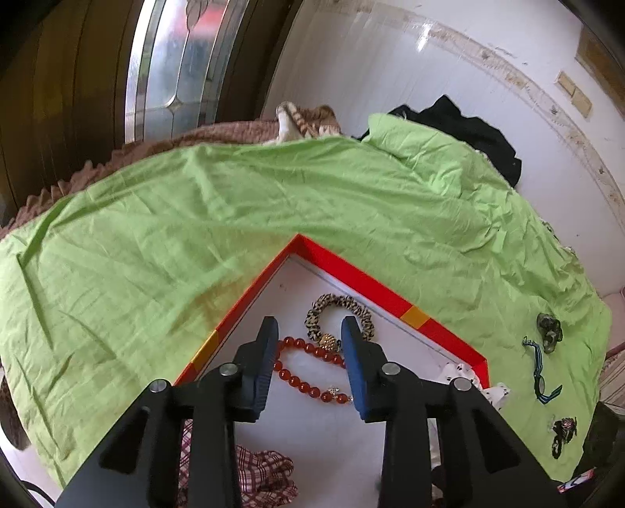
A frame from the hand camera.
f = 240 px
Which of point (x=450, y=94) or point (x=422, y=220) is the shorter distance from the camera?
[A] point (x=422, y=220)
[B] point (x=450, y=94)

[A] point (x=422, y=220)

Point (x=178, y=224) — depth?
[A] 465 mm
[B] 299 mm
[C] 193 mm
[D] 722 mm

[C] 193 mm

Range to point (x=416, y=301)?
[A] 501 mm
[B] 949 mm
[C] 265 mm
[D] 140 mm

[C] 265 mm

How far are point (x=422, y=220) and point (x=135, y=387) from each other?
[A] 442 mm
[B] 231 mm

[A] 442 mm

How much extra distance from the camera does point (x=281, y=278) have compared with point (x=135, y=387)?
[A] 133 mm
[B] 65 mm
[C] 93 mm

[C] 93 mm

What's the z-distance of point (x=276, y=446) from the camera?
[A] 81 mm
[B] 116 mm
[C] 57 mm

[B] 116 mm

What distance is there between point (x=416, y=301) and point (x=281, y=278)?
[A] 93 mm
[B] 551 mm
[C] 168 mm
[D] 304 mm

[C] 168 mm

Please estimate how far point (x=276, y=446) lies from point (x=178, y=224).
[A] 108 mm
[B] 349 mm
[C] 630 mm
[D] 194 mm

[D] 194 mm

